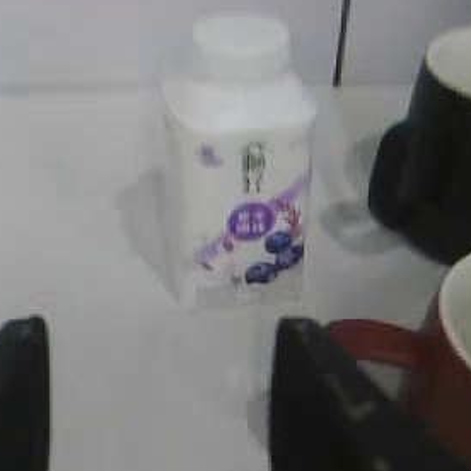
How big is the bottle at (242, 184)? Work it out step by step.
Actual size ≈ 12.3 cm
Edges: (237, 14), (246, 304)
Apparent size = √((246 − 237)² + (304 − 14)²) = 290 px
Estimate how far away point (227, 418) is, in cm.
31.4
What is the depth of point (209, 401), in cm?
32.1
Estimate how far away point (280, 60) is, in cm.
32.0
